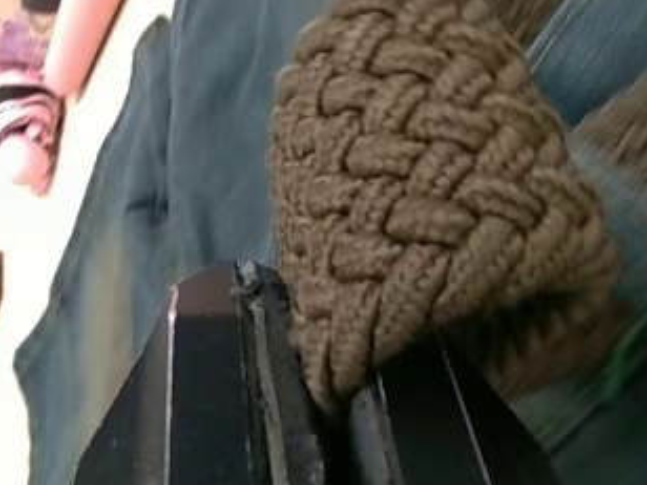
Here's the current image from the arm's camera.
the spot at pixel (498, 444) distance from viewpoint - 6 centimeters
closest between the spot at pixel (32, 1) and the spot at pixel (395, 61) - the spot at pixel (395, 61)
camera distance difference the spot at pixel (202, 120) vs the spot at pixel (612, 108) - 19 centimeters
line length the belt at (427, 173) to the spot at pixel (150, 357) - 3 centimeters
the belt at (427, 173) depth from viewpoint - 7 centimeters
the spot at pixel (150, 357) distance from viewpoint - 7 centimeters
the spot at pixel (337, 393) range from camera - 7 centimeters
